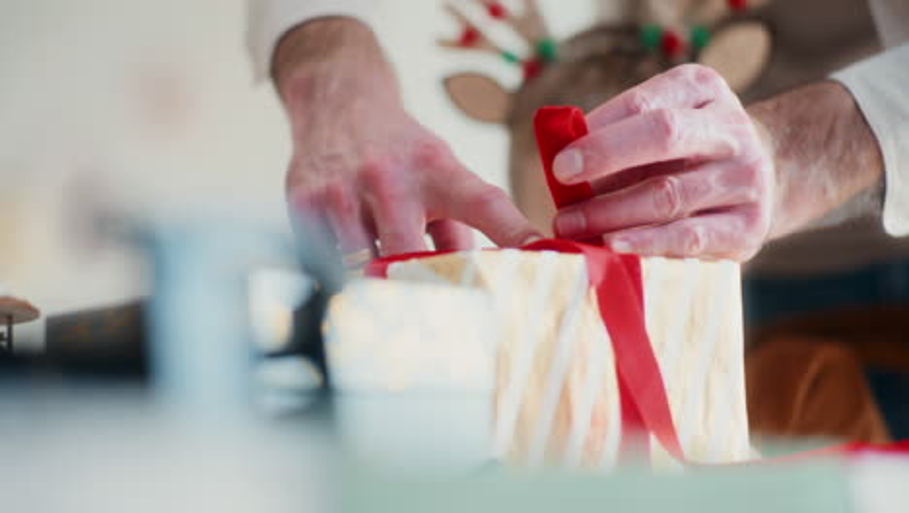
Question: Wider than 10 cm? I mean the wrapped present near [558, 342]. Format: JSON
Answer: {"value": true}

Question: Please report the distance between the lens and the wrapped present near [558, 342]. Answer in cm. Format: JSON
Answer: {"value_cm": 66.8}

